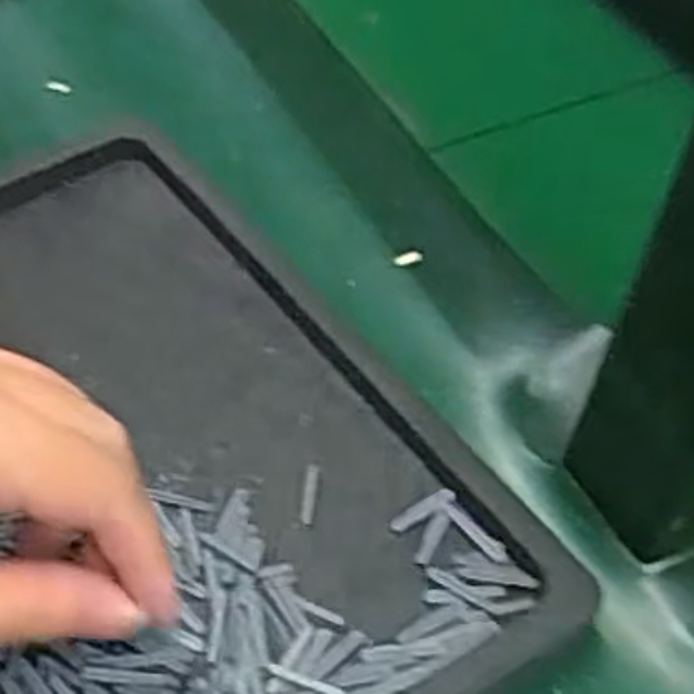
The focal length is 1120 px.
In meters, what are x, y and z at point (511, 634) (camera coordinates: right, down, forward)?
(0.042, 0.074, 0.292)

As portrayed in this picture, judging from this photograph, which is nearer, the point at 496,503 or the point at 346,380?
the point at 496,503

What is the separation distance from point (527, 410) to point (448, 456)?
0.133ft

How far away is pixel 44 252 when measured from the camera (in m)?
0.391

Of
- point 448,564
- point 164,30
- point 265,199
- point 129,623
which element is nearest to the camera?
point 129,623

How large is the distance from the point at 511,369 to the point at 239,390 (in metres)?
0.087

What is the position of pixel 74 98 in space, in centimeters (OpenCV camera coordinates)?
(-11.7, -10.7, 47.4)

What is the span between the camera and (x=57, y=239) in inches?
15.63

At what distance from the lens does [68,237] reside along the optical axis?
15.64 inches

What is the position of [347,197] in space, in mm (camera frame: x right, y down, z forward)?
(0, -55, 419)

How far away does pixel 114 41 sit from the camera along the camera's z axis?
19.58 inches

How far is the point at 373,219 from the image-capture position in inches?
16.26

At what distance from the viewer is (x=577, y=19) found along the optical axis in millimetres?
529

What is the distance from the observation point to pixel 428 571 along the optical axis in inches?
12.10

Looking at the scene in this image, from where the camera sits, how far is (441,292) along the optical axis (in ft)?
1.283

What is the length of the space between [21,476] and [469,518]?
140mm

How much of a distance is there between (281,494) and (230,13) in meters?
0.254

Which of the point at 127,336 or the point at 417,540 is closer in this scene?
the point at 417,540

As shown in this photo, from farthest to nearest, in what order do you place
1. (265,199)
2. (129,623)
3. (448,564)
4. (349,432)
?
(265,199) > (349,432) > (448,564) > (129,623)

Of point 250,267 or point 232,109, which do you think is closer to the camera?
point 250,267

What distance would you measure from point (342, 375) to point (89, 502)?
0.433 ft

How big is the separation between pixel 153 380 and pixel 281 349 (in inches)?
1.69

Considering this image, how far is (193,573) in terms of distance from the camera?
30.2 centimetres
